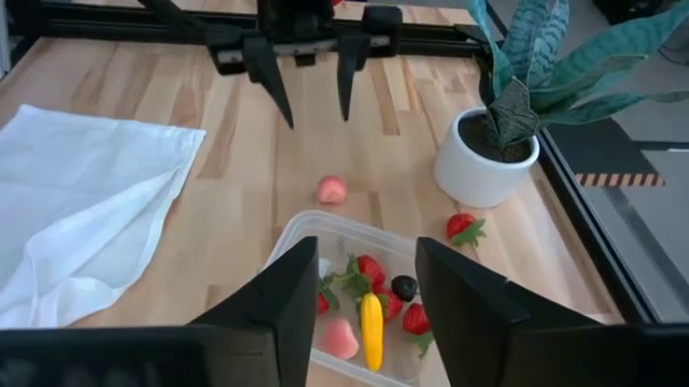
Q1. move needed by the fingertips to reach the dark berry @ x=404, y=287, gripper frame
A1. Right: 46 mm, then down: 139 mm, then forward: 176 mm.

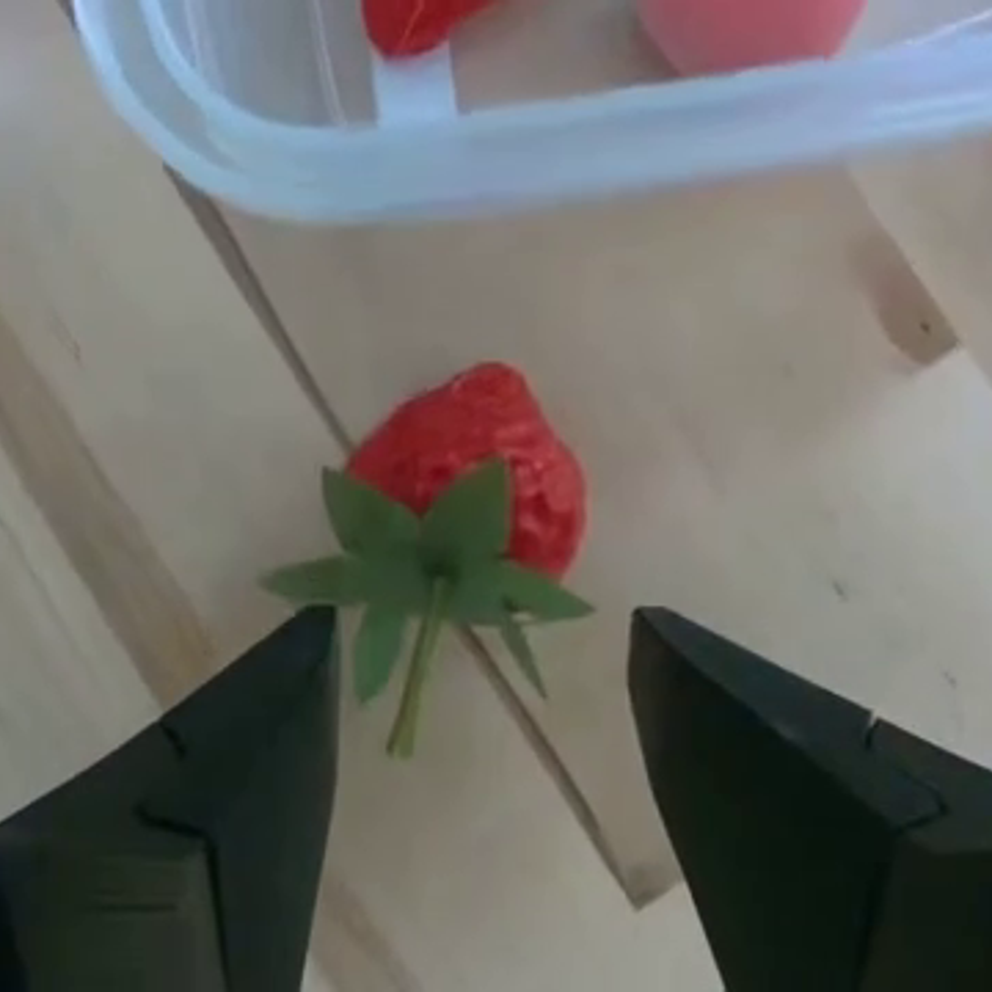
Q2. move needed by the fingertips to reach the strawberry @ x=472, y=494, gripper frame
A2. Left: 4 mm, then up: 16 mm, then forward: 10 mm.

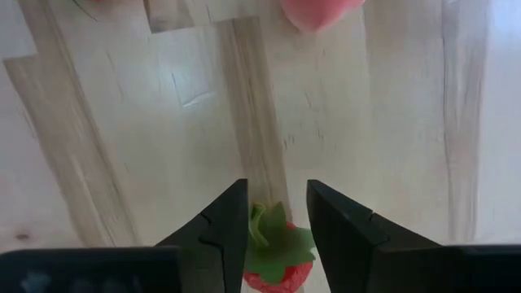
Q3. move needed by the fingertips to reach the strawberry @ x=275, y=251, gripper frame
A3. Left: 3 mm, then down: 32 mm, then forward: 1 mm.

